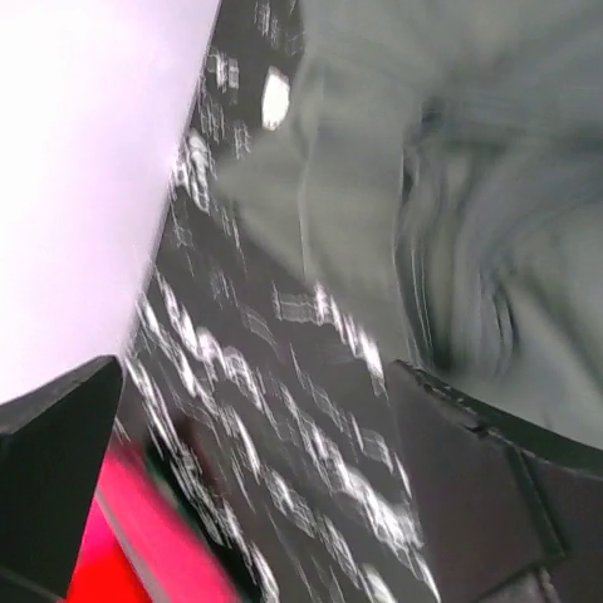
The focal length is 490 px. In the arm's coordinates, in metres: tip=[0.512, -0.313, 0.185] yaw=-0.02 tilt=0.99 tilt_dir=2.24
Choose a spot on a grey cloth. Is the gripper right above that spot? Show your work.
Grey cloth: pixel (456, 175)
Going straight down, the gripper lands at: (463, 308)
Gap right in the picture ≈ -0.008 m
Gap up in the picture ≈ 0.071 m
Picture right, in the arm's axes = (cos(yaw), sin(yaw)) = (cos(-0.02), sin(-0.02)) = (1.000, -0.020)
Picture up, in the arm's axes = (-sin(yaw), cos(yaw)) = (0.020, 1.000)
Move = gap right · picture right + gap up · picture up = -0.008 · (1.000, -0.020) + 0.071 · (0.020, 1.000) = (-0.007, 0.071) m
New position = tip + move = (0.512, -0.313) + (-0.007, 0.071) = (0.505, -0.242) m
Distance to move = √((-0.007)² + 0.071²) = 0.071 m
Lined up (within 0.02 m)? 0.071 ≥ 0.02, so no
